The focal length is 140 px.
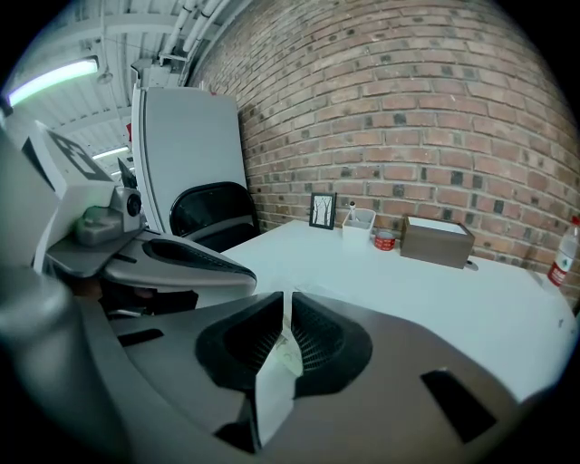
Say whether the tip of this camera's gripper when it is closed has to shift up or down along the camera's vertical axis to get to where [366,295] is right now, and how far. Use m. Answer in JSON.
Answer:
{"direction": "down", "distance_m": 0.084}

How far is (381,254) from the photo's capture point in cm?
35.1

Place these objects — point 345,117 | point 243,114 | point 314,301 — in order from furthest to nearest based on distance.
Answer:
point 243,114
point 345,117
point 314,301

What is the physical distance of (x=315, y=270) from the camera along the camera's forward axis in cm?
33.5

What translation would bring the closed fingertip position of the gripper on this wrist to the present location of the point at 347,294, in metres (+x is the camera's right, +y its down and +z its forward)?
(0.127, 0.082, 0.145)

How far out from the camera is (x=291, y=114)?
1.690 feet

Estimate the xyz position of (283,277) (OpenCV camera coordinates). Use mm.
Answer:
(-14, 122, 324)

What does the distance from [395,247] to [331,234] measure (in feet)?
0.756

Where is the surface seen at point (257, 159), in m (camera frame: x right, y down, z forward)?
(-0.183, -0.402, 0.750)

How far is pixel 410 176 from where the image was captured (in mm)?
334

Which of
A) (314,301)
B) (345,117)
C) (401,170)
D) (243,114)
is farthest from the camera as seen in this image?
(243,114)

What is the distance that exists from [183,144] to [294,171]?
21.06 inches

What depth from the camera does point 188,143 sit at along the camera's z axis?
1.609 feet

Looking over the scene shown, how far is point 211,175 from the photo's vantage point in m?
0.610

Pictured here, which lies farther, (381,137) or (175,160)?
(175,160)

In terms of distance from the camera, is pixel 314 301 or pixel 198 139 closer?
pixel 314 301

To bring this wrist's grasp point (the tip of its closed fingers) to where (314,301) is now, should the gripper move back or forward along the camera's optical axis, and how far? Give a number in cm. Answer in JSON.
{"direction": "back", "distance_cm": 2.0}

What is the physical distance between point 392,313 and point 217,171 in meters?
0.833

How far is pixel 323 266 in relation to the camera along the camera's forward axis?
344mm

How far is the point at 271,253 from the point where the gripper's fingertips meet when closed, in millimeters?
332

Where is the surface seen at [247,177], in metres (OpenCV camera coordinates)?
(-0.273, -0.339, 0.862)

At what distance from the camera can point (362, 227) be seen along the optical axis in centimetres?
44.2

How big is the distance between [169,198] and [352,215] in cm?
73.9

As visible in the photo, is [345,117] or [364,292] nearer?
[364,292]

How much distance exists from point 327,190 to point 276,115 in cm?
45.5

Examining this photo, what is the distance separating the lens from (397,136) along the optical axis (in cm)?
31.4

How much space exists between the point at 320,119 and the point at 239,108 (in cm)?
61.7
